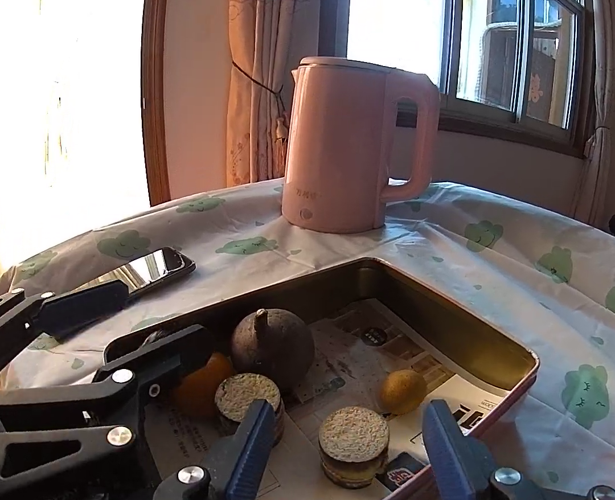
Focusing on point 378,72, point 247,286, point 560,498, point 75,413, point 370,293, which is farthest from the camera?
point 378,72

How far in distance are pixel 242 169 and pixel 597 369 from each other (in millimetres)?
970

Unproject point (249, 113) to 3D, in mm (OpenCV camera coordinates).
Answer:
(-170, -397, 944)

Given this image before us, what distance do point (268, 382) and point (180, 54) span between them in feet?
3.40

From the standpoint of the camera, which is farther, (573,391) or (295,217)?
(295,217)

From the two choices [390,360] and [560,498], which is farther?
[390,360]

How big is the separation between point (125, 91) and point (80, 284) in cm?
84.7

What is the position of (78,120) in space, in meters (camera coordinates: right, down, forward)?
(-0.711, -0.435, 0.864)

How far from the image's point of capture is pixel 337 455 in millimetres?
126

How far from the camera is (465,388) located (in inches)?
7.40

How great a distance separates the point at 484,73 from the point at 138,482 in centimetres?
185.2

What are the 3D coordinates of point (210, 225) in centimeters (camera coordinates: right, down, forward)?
(-12.3, -3.4, 43.3)

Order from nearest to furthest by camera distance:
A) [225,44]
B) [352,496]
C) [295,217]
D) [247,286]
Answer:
[352,496] → [247,286] → [295,217] → [225,44]

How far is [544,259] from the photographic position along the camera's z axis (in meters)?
0.33

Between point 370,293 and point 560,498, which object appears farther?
point 370,293

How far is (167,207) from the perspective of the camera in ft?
1.46

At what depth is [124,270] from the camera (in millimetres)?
338

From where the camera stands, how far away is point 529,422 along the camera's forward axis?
0.525ft

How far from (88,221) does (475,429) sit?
1.20 meters

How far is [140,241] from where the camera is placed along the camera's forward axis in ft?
1.25

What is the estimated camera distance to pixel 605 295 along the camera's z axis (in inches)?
10.69

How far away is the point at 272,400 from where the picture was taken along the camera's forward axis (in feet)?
0.51

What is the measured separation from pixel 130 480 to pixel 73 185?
115.0 centimetres
